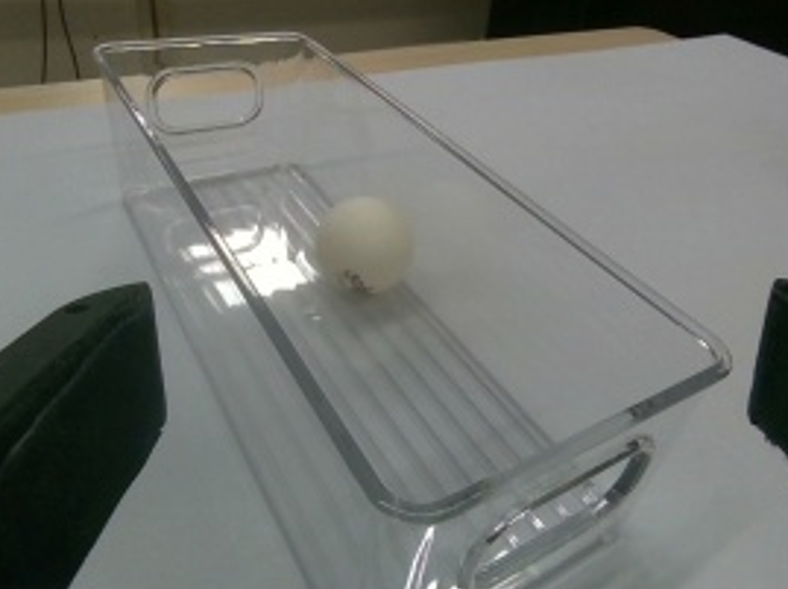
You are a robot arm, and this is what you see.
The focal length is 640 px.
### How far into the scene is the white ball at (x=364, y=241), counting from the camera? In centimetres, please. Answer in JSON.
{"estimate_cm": 24.7}

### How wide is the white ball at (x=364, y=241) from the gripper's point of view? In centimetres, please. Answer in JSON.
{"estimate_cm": 3.8}

